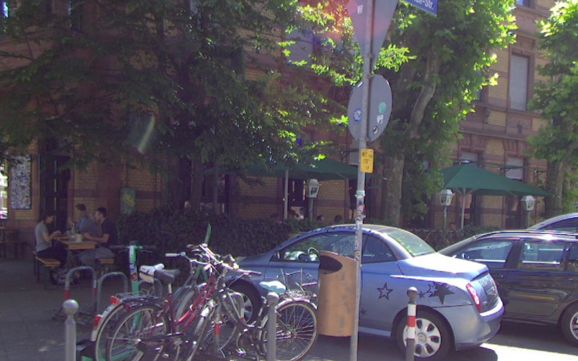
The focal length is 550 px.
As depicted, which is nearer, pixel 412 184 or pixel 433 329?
pixel 433 329

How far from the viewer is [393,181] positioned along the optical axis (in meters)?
14.3

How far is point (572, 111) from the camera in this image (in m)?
16.7

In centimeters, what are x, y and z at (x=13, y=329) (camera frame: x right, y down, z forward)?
(-320, 165, 615)

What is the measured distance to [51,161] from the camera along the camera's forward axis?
40.9 ft

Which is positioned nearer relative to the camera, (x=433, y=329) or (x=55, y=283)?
(x=433, y=329)

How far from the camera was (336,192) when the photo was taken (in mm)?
16885

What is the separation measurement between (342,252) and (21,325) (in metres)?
3.99

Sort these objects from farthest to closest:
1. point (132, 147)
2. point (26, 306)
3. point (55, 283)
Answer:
point (55, 283) > point (132, 147) > point (26, 306)

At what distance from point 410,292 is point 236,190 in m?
9.41

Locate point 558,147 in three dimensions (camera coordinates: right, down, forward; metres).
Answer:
(7.85, -0.88, 16.71)

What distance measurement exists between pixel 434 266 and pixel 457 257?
47 centimetres

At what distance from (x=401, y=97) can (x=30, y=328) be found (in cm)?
479

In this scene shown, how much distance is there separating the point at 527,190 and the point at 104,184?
12.9m

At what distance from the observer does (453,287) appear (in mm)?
6113

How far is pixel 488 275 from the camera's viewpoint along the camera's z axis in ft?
21.0

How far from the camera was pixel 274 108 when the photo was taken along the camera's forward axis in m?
9.18

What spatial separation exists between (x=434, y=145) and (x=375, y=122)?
9.56 meters

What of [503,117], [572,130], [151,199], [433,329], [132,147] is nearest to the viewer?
[433,329]

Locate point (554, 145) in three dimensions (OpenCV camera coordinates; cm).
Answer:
(770, -93, 1665)

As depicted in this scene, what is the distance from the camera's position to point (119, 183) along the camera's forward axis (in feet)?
44.3

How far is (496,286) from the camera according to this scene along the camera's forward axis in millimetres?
6404
